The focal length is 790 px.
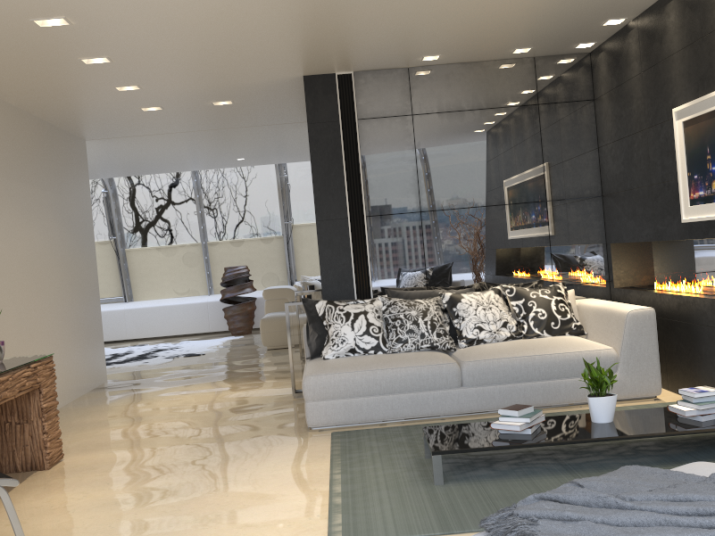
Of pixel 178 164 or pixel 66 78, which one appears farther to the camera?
pixel 178 164

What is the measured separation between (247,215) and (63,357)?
7.12m

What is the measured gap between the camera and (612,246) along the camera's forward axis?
7122 mm

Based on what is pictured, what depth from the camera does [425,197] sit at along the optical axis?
7149 millimetres

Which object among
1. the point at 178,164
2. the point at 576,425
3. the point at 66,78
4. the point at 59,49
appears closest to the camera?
the point at 576,425

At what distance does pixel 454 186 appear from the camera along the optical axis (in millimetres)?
7159

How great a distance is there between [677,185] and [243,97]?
4143mm

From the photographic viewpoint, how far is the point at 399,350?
6220 millimetres

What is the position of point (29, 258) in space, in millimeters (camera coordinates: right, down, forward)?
(-3042, -91, 7288)

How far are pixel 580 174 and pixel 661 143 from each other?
1331 millimetres

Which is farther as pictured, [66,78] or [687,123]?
[66,78]

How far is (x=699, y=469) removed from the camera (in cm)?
268

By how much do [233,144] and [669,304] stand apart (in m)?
6.50

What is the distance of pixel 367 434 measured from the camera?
5474 millimetres

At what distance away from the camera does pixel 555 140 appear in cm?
719

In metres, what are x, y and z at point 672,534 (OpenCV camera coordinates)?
(0.80, 0.67, 2.02)

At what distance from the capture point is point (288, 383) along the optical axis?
8.08 meters

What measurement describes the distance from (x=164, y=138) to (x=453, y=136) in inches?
166

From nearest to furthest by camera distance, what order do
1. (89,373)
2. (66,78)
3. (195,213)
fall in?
(66,78)
(89,373)
(195,213)

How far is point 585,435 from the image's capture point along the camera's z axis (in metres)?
4.25

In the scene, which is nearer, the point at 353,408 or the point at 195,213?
the point at 353,408

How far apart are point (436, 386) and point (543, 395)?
30.9 inches

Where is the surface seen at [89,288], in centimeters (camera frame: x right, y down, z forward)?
(-309, 24, 907)
